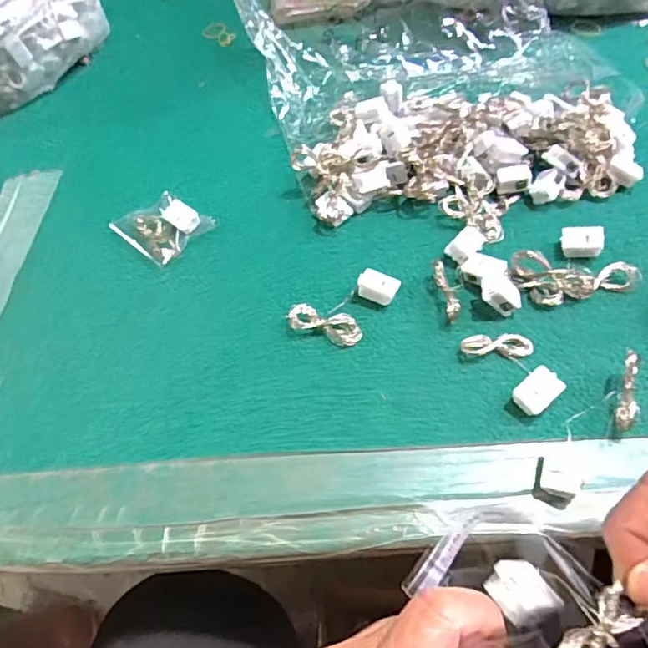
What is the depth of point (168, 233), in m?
0.443
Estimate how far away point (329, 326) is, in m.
0.377
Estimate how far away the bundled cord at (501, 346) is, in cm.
36.1
